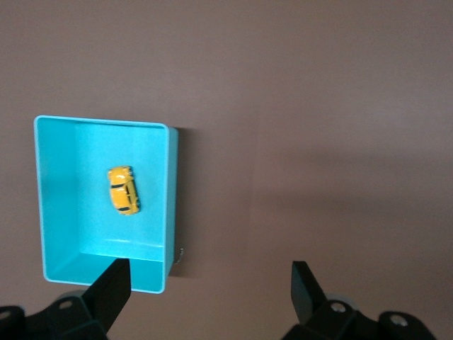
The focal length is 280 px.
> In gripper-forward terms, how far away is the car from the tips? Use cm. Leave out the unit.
39.3
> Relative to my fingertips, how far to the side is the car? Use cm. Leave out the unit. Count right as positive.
-20.5
